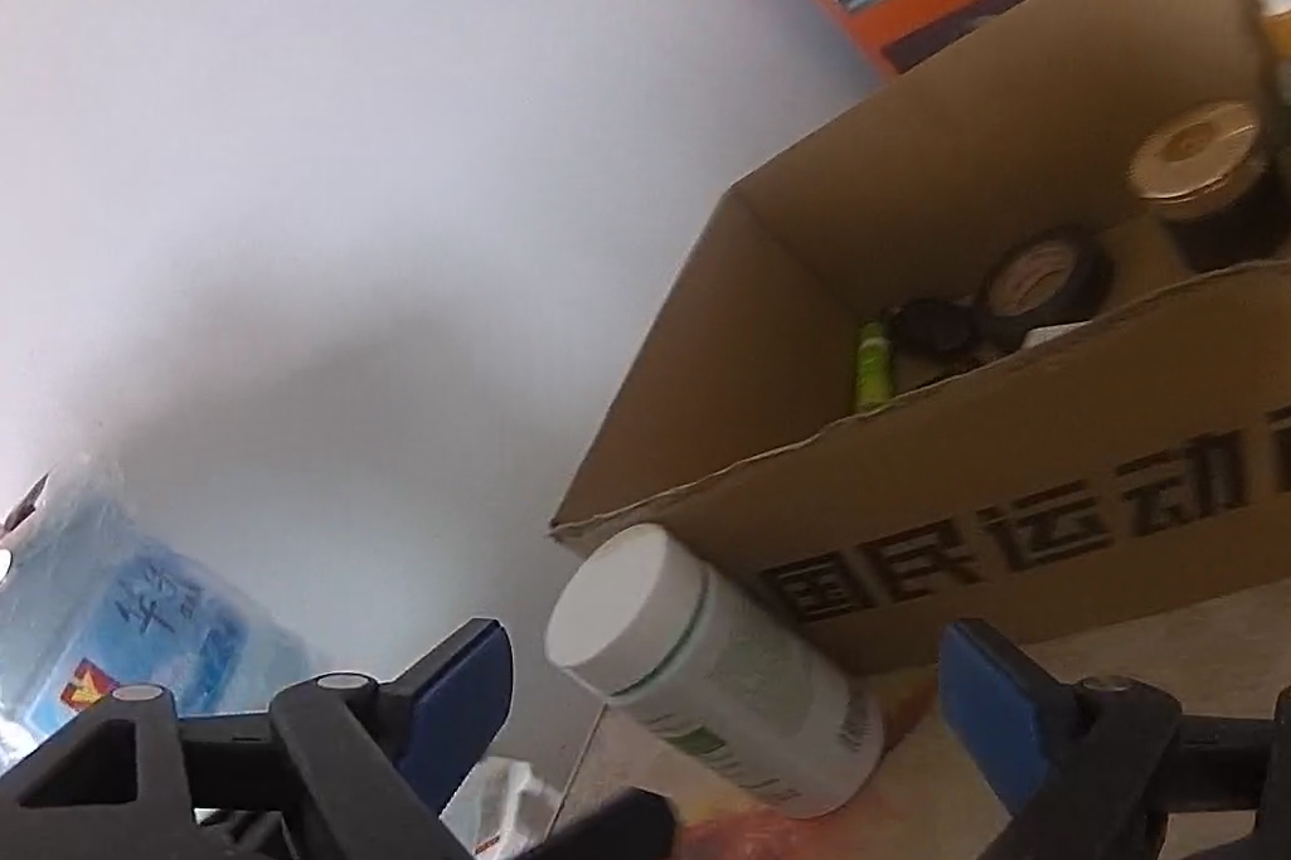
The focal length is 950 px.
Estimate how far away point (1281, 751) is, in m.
0.073
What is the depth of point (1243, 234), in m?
0.298
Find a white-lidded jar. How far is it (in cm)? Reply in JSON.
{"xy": [646, 623], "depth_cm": 24.6}
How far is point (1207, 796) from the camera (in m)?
0.078
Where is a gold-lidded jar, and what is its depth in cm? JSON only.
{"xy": [1207, 175], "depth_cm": 29.1}
